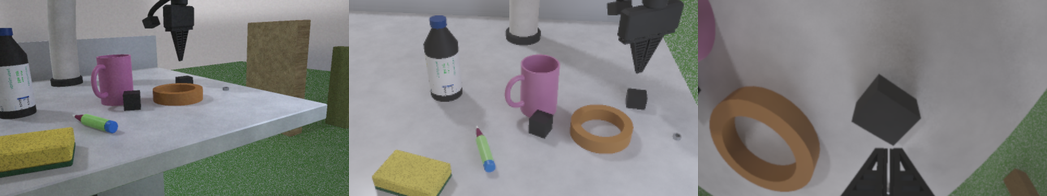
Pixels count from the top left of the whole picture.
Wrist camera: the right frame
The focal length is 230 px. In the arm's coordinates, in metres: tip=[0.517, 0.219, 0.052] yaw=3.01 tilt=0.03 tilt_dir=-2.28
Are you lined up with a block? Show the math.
Block: pixel (886, 111)
Going straight down, the gripper lands at: (888, 108)
Error right in the image: about -0.001 m
Error up in the image: about -0.002 m
Image right, in the arm's axes = (cos(yaw), sin(yaw)) = (cos(3.01), sin(3.01)) = (-0.991, 0.131)
Image up, in the arm's axes = (-sin(yaw), cos(yaw)) = (-0.131, -0.991)
Move = error right * image right + error up * image up = -0.001 * (-0.991, 0.131) + (-0.002) * (-0.131, -0.991) = (0.001, 0.002) m
Goal = tip + move = (0.517, 0.219) + (0.001, 0.002) = (0.518, 0.221) m
Length of the move = sqrt(0.001^2 + 0.002^2) = 0.002 m
Lined up (within 0.02 m)? 0.002 < 0.02, so yes
